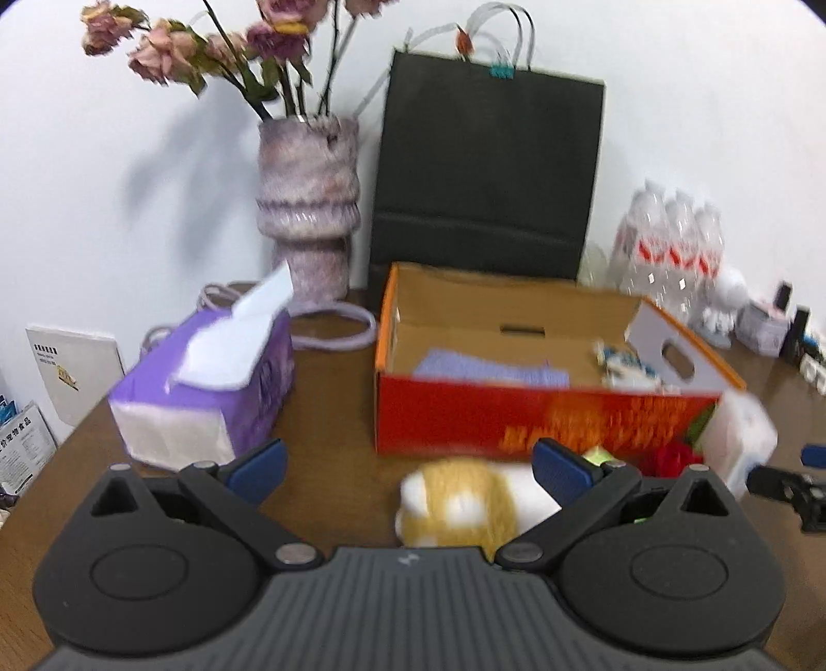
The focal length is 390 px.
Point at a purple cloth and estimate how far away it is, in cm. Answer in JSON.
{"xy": [443, 364], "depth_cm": 37.3}
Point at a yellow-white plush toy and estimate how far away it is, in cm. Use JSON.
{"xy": [454, 501], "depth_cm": 16.9}
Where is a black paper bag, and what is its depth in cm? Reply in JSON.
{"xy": [486, 175], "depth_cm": 39.8}
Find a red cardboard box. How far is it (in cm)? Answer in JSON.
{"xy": [506, 320], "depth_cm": 45.6}
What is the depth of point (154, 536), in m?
0.054
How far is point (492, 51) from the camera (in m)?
0.406
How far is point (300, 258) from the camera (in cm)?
45.1
